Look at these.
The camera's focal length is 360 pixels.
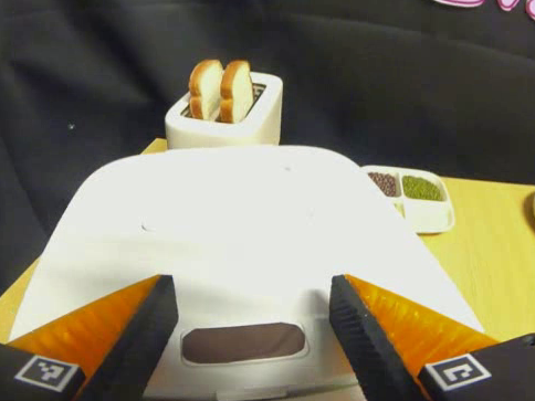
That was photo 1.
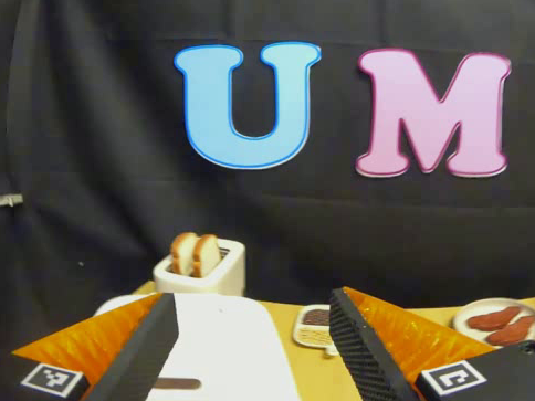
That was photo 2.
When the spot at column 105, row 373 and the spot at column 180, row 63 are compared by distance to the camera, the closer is the spot at column 105, row 373.
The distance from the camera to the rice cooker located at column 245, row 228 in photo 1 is 23.5 centimeters.
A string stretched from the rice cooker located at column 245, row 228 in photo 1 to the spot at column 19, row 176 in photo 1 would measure 76.0 centimeters.
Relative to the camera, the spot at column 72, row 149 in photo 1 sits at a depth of 74.0 centimeters.
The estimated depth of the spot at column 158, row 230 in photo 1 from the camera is 22.7 centimeters.
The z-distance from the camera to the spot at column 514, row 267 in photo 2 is 72.5 centimeters.
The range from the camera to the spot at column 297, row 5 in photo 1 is 49.6 centimeters.
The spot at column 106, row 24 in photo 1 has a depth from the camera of 54.0 centimeters.
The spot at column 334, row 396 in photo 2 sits 47.9 centimeters from the camera.
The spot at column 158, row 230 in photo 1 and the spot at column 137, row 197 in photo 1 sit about 4.6 centimeters from each other.
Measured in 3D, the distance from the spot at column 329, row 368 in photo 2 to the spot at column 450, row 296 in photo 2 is 41.1 centimeters.
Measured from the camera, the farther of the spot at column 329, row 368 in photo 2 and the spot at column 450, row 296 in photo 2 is the spot at column 450, row 296 in photo 2.
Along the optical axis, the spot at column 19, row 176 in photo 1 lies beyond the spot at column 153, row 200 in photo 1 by 45.7 centimeters.
